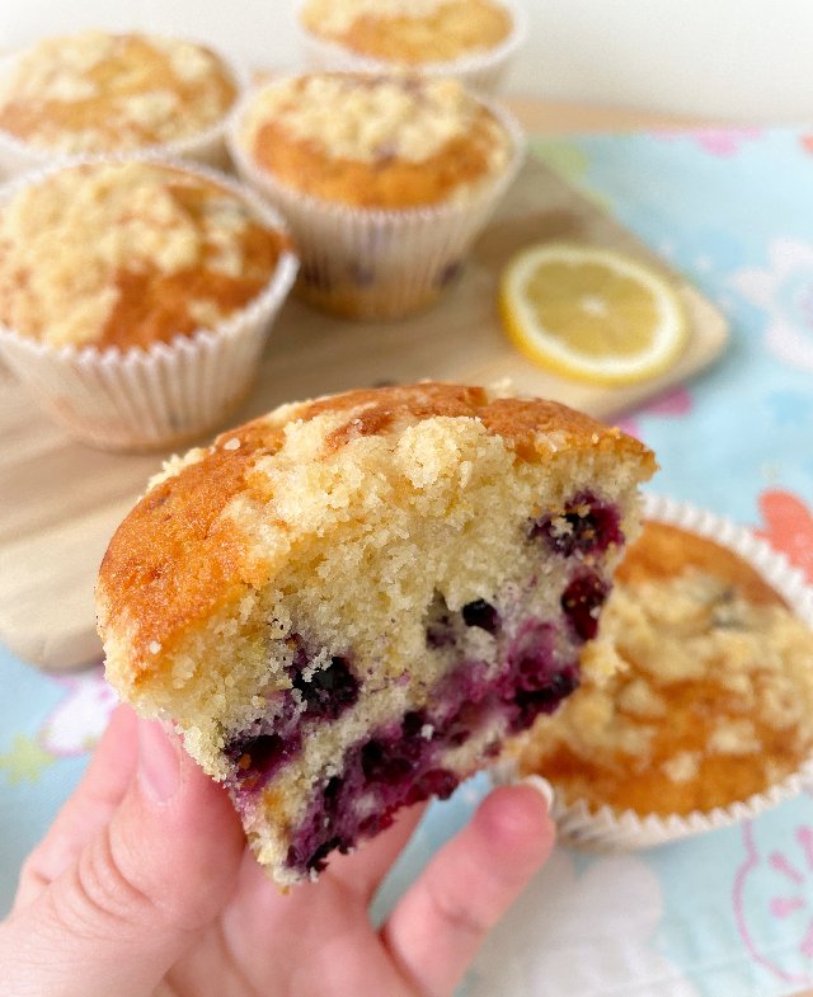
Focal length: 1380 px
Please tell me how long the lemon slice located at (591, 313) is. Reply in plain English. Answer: Around 5.0 cm long.
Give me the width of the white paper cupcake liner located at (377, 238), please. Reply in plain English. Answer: 6.1 cm
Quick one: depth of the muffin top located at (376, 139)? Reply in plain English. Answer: Close to 33.7 cm.
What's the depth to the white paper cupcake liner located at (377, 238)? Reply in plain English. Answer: The camera is 33.9 cm from the white paper cupcake liner located at (377, 238).
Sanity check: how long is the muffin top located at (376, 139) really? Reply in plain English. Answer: I'd put the muffin top located at (376, 139) at 6.7 cm.
